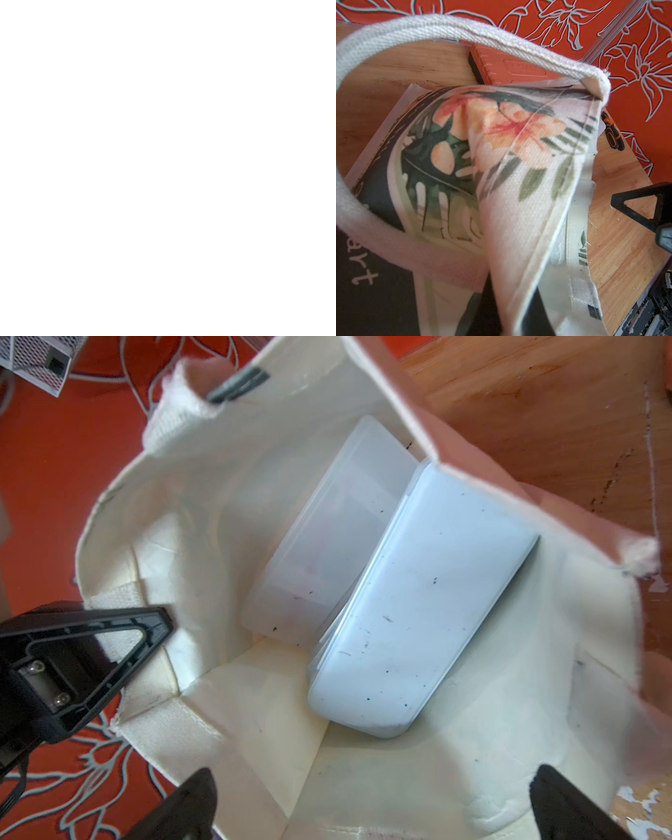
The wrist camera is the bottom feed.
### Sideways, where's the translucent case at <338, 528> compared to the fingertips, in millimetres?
That's 32 millimetres to the left.

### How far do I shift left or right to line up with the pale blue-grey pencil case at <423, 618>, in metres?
It's 0.032 metres to the right.

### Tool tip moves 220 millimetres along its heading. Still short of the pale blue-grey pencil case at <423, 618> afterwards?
no

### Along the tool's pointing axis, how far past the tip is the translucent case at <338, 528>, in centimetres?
The translucent case at <338, 528>: 19.5 centimetres.

